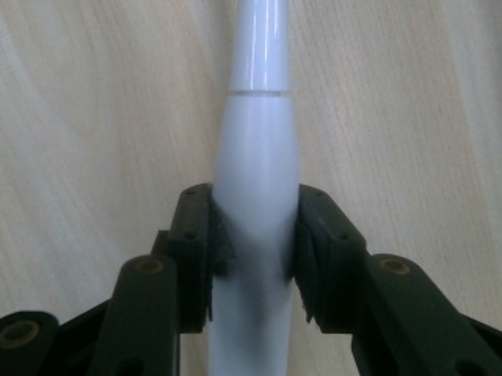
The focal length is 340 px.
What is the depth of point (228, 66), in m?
0.120
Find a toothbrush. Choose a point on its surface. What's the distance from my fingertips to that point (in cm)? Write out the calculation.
Where the fingertips would meet: at (246, 207), depth ≈ 11.2 cm
Toothbrush: at (254, 184), depth ≈ 8.3 cm
Ahead = object depth - fingertip depth = 8.3 - 11.2 = -2.9 cm
Right of the fingertips ≈ 0.0 cm
Down from the fingertips ≈ -0.7 cm
Total distance = √(ahead² + right² + down²) = √((-2.9)² + 0.0² + (-0.7)²) = 3.0 cm
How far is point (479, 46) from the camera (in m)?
0.119
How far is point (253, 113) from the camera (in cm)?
8.2
